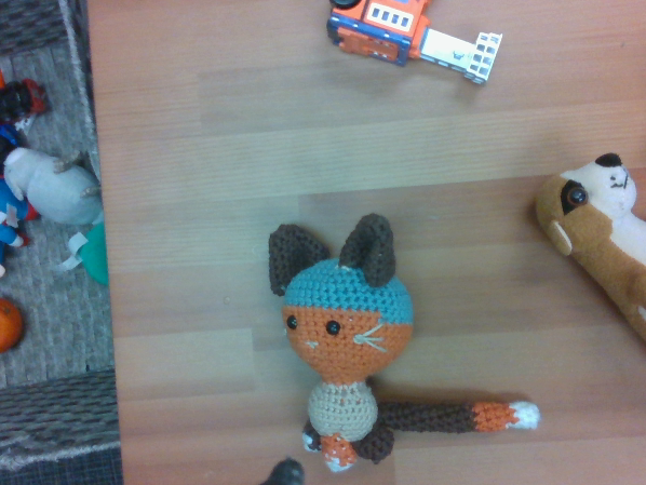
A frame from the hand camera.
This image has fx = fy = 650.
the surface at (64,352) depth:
0.955 metres
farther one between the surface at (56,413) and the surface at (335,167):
the surface at (56,413)
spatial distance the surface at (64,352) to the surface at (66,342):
0.014 metres
